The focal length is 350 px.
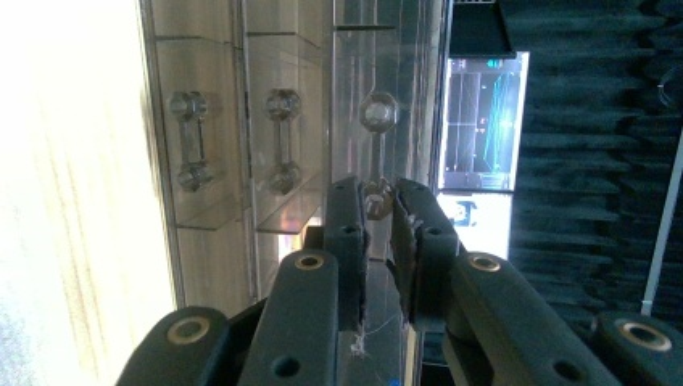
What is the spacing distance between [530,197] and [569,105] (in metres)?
0.63

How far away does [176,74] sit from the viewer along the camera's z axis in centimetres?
12.4

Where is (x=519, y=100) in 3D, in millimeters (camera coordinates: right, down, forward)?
(979, -506, 1913)

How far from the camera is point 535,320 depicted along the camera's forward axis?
2.21 inches

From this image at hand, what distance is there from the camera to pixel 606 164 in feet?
7.46

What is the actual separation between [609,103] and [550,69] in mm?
438

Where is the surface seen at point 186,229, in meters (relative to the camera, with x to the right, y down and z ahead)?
(-0.062, 0.015, 0.141)

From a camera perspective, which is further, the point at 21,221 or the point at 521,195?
the point at 521,195

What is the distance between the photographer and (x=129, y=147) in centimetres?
12.1

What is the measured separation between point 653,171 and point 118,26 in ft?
9.77

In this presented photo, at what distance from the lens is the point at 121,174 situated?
11.8 cm

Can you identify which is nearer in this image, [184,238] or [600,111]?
[184,238]

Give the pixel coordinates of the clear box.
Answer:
(266, 119)

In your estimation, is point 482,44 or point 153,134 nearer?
point 153,134

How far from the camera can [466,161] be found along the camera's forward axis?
193.9 centimetres

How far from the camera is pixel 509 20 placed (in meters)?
2.17

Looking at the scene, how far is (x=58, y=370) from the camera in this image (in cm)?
10.2

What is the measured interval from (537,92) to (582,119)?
0.35m
